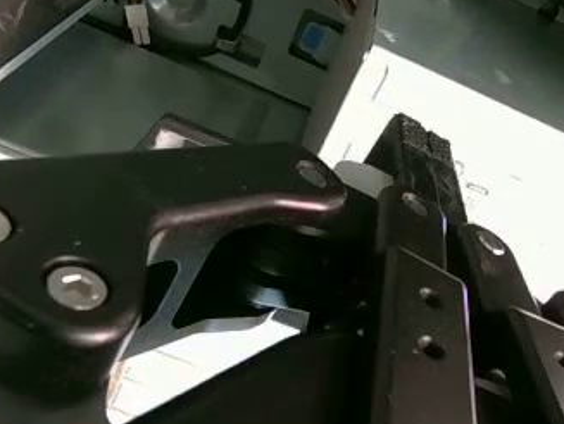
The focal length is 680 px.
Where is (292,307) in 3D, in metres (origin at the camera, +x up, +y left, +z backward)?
(-0.017, -0.002, -0.119)

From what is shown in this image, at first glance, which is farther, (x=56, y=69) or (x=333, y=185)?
(x=56, y=69)

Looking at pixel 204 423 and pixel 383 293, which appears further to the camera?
pixel 383 293

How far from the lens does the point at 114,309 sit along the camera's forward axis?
0.245 feet

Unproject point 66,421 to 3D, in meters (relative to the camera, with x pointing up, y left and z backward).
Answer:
(-0.022, 0.022, -0.074)

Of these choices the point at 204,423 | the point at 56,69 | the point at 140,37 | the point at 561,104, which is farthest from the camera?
the point at 140,37

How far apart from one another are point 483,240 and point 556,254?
0.361ft

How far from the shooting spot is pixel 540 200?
214 millimetres

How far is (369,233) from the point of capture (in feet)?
0.393

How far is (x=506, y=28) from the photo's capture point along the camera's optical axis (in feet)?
0.880

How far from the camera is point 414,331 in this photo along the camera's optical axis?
85 mm

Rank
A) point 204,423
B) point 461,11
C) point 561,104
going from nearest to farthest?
point 204,423 < point 561,104 < point 461,11

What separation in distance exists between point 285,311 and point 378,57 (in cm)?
10.2

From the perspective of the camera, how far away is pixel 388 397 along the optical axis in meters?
0.073

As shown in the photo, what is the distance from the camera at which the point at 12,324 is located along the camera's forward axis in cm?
7.1

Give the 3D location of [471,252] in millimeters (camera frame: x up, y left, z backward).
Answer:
(-7, -35, -122)

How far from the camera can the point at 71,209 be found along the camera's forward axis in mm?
86

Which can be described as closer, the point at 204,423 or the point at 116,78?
the point at 204,423

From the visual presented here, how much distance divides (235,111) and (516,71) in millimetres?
160

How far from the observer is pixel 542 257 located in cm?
22.6

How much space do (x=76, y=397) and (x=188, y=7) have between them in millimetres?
305

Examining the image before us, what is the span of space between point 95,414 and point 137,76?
287mm
